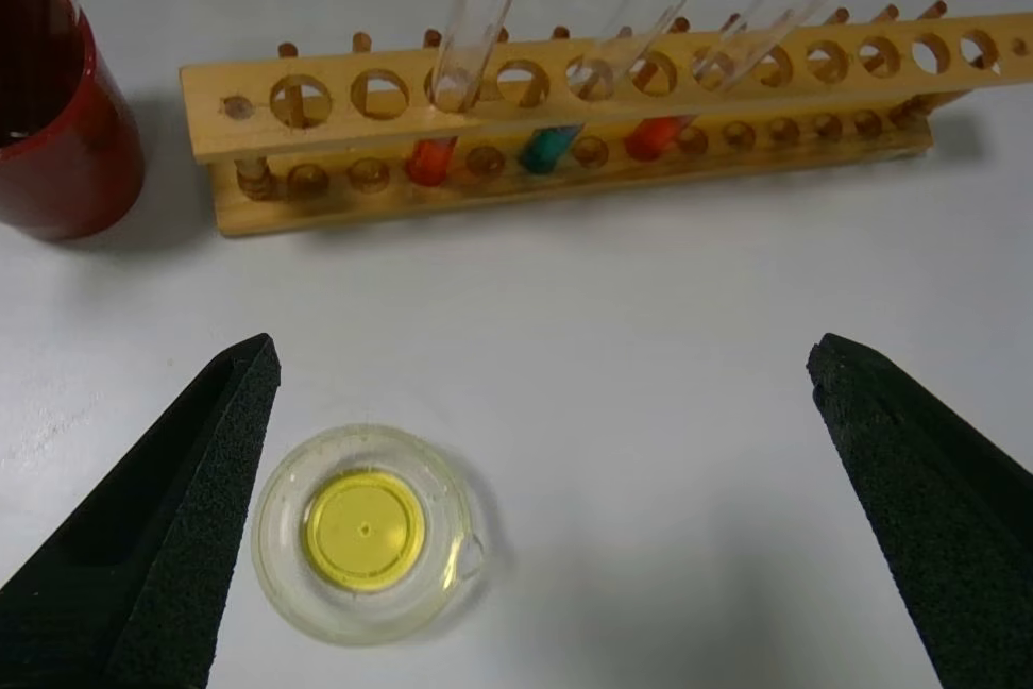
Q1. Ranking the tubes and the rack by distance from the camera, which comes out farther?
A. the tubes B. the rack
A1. B. the rack

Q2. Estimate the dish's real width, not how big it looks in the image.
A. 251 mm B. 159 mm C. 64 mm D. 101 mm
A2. D. 101 mm

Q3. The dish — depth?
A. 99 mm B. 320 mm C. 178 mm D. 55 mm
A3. B. 320 mm

